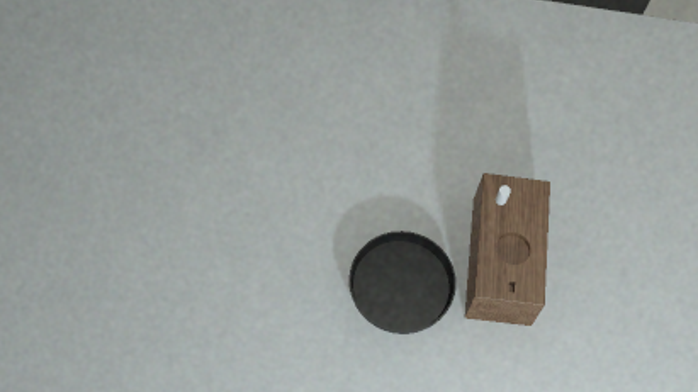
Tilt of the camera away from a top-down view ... 24°
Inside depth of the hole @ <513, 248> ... 0.8 cm
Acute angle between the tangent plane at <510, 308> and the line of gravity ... 2°
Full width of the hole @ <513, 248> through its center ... 3.0 cm
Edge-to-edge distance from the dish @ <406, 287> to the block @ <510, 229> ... 1.2 cm
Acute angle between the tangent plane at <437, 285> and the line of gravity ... 90°
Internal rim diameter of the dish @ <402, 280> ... 9.0 cm
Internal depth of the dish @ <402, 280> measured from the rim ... 1.3 cm
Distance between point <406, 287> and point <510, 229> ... 10.5 cm
